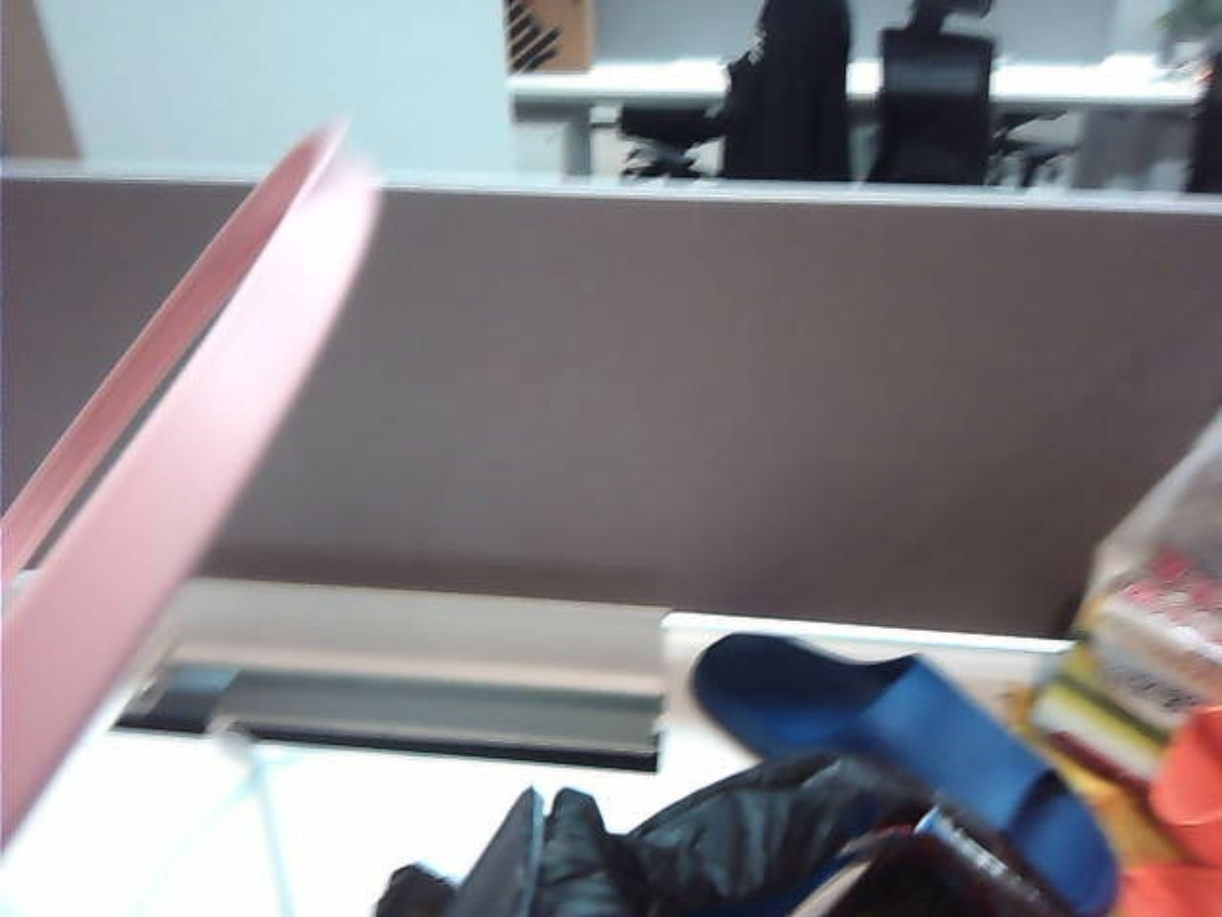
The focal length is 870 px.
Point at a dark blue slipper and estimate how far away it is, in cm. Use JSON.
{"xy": [787, 698], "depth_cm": 59.6}
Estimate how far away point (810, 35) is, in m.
2.471
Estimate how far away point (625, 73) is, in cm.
356.8
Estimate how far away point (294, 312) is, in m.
0.116
